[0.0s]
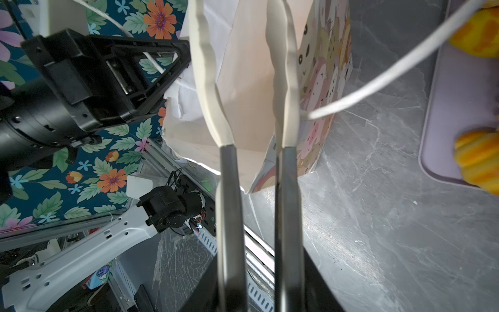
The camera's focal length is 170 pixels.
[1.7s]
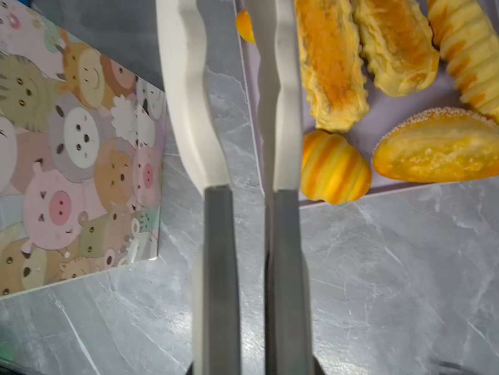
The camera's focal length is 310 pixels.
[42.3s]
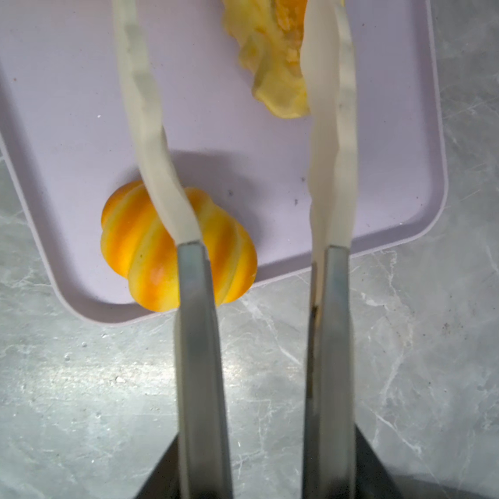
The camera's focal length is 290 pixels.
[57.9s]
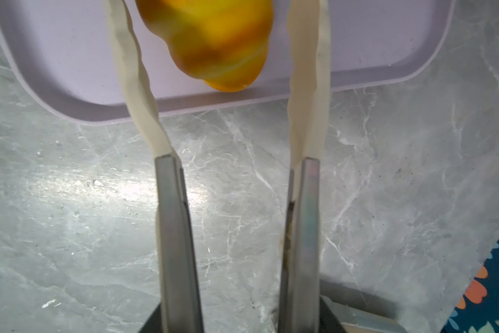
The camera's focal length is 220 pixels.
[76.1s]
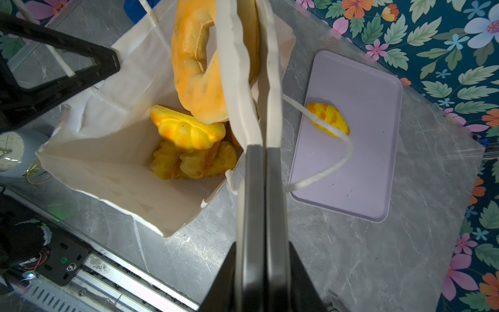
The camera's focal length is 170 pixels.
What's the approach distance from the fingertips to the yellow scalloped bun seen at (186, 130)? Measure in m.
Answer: Approx. 0.141m
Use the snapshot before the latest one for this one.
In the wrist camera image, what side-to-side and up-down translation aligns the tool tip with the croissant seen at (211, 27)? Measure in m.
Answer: 0.012m to the left and 0.095m up
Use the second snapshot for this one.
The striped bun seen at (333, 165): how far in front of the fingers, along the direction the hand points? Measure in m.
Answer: Approx. 0.217m
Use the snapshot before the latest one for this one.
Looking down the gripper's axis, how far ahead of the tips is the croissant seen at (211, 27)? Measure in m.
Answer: Approx. 0.049m
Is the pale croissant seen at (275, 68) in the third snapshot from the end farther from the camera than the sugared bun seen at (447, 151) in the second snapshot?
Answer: No
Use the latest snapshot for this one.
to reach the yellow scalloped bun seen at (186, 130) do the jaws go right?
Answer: No
